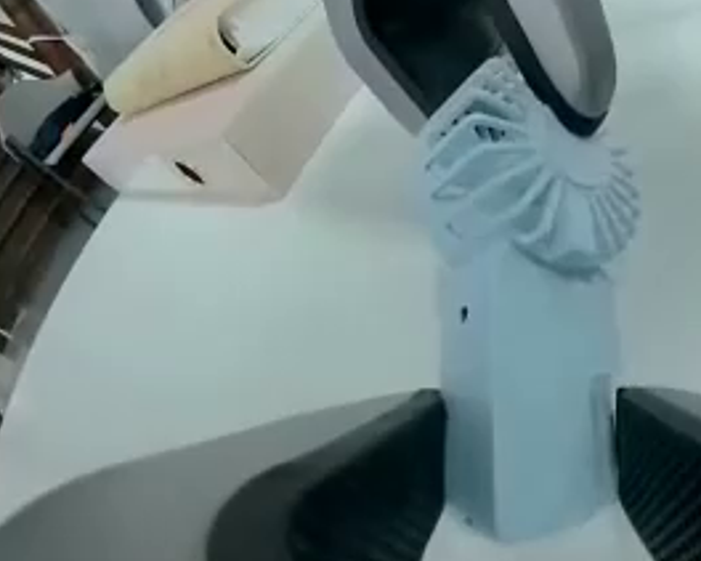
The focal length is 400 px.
Depth of the point at x=452, y=35 from the viewer? I need it in centimeters. Just the number.
14.4
What's the distance from my viewpoint to the point at x=505, y=227? I need it in centimeters. Just the number.
9.7
Need depth of the point at x=227, y=373 from the camera. I need it in centimeters. Just the number.
22.3
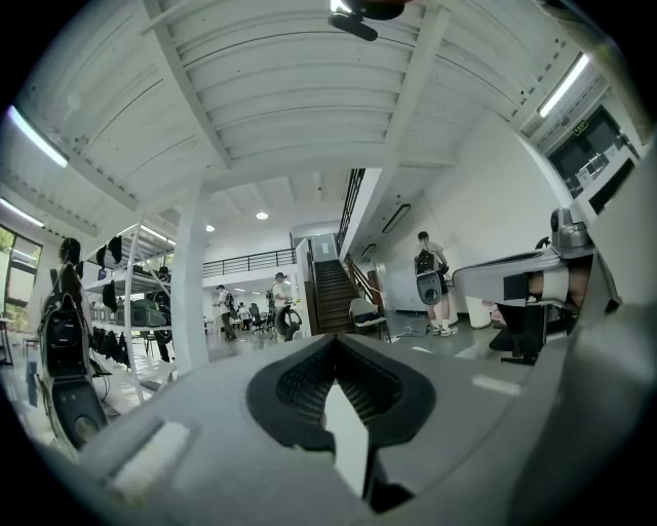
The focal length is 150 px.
Depth of the point at x=441, y=336 from the viewer? I need it in centimeters. Just the number.
174.3
What's the distance from my viewpoint to the point at x=304, y=135? I need it in centimeters. Just the number.
144.0
Need depth of the point at x=292, y=173 from the camera. I need it in centimeters. Just the number.
164.7
